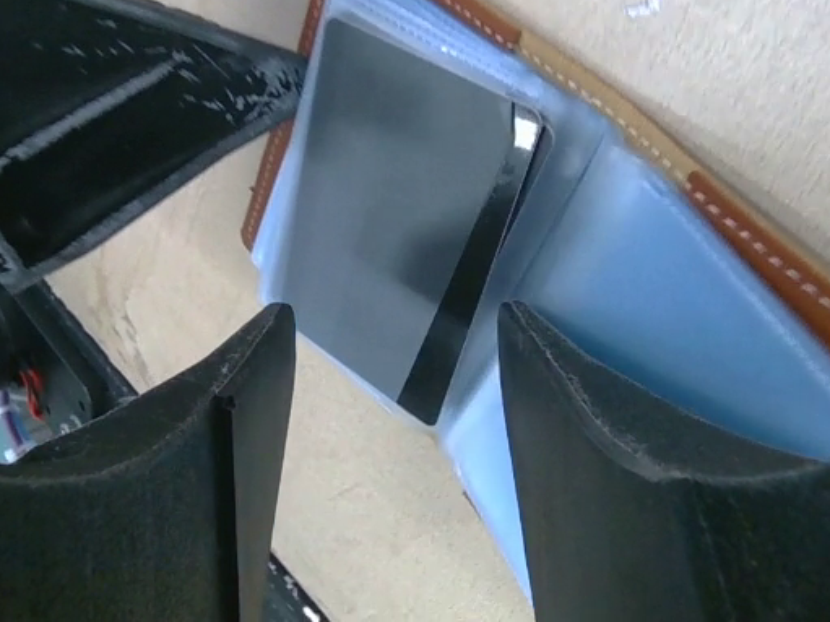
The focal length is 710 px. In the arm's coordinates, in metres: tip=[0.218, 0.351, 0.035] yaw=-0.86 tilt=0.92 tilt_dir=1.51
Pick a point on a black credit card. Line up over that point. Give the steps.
Black credit card: at (390, 184)
Where the gripper would land: (436, 298)
Error right in the image ≈ -0.011 m
Error up in the image ≈ 0.025 m
Image right, in the arm's axes = (cos(yaw), sin(yaw)) = (cos(-0.86), sin(-0.86)) = (0.652, -0.758)
Image up, in the arm's axes = (-sin(yaw), cos(yaw)) = (0.758, 0.652)
Move = error right × image right + error up × image up = -0.011 × (0.652, -0.758) + 0.025 × (0.758, 0.652) = (0.012, 0.025) m
Target = tip + move = (0.218, 0.351) + (0.012, 0.025) = (0.230, 0.376) m
Distance to move = √(0.012² + 0.025²) = 0.028 m
Lined up before moving (within 0.02 m)? 0.028 ≥ 0.02, so no
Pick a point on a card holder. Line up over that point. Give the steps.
Card holder: at (676, 314)
Where the gripper would land: (436, 298)
Error right in the image ≈ 0.051 m
Error up in the image ≈ 0.009 m, after correcting for the viewing angle (in raw pixels, the point is below the landing spot)
Image right, in the arm's axes = (cos(yaw), sin(yaw)) = (cos(-0.86), sin(-0.86)) = (0.652, -0.758)
Image up, in the arm's axes = (-sin(yaw), cos(yaw)) = (0.758, 0.652)
Move = error right × image right + error up × image up = 0.051 × (0.652, -0.758) + 0.009 × (0.758, 0.652) = (0.040, -0.033) m
Target = tip + move = (0.218, 0.351) + (0.040, -0.033) = (0.258, 0.318) m
Distance to move = √(0.040² + (-0.033)²) = 0.052 m
Lined up before moving (within 0.02 m)? 0.052 ≥ 0.02, so no
